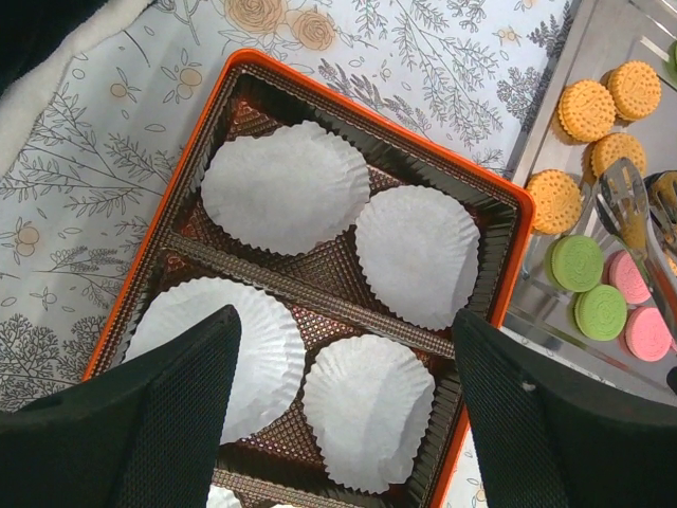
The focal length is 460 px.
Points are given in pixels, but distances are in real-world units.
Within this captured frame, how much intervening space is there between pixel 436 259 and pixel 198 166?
0.537 ft

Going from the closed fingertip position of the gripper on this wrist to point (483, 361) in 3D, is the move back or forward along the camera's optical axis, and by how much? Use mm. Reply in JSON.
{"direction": "back", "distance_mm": 33}

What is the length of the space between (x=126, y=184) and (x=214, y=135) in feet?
0.216

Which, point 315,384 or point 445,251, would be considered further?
point 445,251

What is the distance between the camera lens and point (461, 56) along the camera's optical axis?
336mm

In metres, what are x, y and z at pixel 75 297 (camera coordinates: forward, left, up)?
(0.262, 0.149, -0.025)

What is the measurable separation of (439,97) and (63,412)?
316 millimetres

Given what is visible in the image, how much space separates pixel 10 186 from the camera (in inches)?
10.10

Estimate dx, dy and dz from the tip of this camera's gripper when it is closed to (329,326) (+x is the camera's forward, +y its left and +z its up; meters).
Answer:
(0.141, 0.009, -0.026)

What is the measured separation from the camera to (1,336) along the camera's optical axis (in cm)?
25.2

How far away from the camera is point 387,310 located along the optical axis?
30.0 centimetres

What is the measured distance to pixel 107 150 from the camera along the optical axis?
270 mm

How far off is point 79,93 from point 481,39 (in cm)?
27.8

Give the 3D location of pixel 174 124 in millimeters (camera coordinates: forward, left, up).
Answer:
(281, 100, 79)

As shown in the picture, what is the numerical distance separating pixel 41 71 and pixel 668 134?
47.0cm

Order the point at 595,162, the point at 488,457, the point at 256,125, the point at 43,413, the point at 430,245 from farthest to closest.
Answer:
the point at 595,162 > the point at 430,245 > the point at 256,125 > the point at 488,457 > the point at 43,413

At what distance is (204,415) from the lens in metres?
0.115

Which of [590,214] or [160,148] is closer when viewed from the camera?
[160,148]

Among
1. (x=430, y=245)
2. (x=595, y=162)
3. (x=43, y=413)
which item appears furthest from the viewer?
(x=595, y=162)

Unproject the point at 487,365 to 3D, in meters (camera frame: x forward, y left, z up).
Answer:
(0.113, -0.038, -0.028)

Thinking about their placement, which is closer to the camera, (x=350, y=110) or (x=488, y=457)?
(x=488, y=457)

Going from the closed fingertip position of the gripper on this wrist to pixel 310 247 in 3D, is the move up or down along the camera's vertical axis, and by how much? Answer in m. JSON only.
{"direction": "up", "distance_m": 0.024}

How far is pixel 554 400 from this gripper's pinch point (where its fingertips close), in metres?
0.080

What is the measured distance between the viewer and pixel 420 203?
0.988 ft

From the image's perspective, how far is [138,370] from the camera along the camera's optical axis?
0.310 feet

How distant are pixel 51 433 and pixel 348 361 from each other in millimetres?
243

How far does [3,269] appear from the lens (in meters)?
0.254
